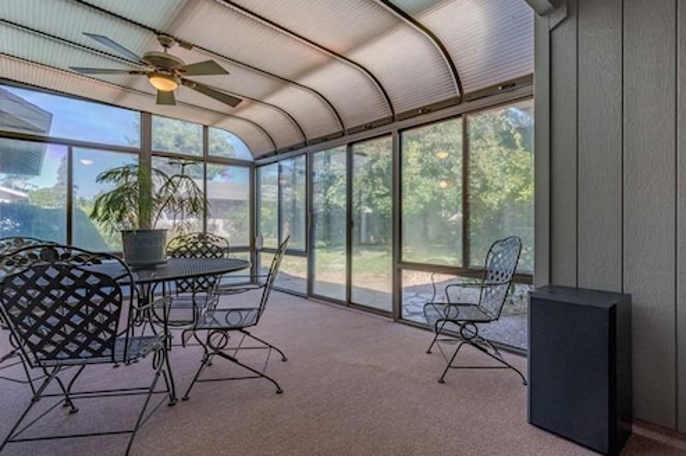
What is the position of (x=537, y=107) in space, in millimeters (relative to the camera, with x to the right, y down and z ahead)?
(1272, -785, 2206)

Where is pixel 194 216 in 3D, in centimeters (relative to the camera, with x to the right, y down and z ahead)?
(-236, -19, 565)

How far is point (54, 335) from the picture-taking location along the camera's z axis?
1.70 metres

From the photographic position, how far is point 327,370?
2.67 meters

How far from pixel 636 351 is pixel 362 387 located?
64.0 inches

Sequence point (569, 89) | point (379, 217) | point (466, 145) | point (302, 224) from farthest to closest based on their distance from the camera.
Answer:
1. point (302, 224)
2. point (379, 217)
3. point (466, 145)
4. point (569, 89)

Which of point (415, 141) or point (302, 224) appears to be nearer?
point (415, 141)

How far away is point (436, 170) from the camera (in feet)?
12.3

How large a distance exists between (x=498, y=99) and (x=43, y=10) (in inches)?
155

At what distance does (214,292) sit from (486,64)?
126 inches

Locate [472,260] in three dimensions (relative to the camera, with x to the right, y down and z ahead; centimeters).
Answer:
(127, 32, 336)

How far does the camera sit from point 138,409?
7.16ft

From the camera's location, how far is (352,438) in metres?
1.81

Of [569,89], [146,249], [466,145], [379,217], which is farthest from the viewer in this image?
[379,217]

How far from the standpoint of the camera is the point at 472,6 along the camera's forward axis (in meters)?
2.55

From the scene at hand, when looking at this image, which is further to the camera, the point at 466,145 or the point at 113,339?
the point at 466,145

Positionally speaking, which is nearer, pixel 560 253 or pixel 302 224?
pixel 560 253

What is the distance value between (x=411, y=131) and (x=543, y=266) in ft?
7.60

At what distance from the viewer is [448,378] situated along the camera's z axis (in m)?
2.49

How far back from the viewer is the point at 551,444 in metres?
1.74

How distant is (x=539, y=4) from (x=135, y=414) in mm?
3463

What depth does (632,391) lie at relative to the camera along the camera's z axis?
6.18 ft

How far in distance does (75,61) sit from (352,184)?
3369 mm
